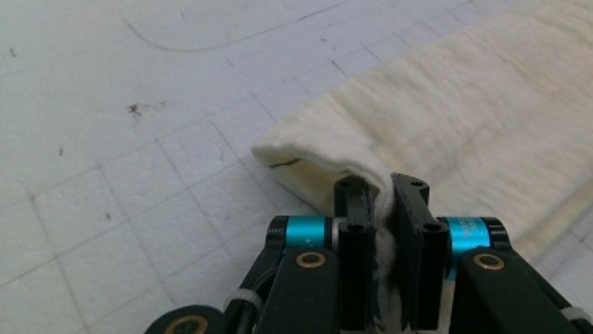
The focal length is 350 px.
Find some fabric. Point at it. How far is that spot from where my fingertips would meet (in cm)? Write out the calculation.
Where the fingertips would meet: pixel (373, 211), depth ≈ 11.4 cm
Fabric: pixel (514, 114), depth ≈ 14.7 cm
Forward = object depth - fingertip depth = 14.7 - 11.4 = 3.3 cm
Right of the fingertips ≈ 6.2 cm
Down from the fingertips ≈ -3.9 cm
Distance = sqrt(forward^2 + right^2 + down^2) = sqrt(3.3^2 + 6.2^2 + (-3.9)^2) = 8.0 cm
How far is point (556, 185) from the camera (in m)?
0.13
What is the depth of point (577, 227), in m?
0.13
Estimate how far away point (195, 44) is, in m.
0.15
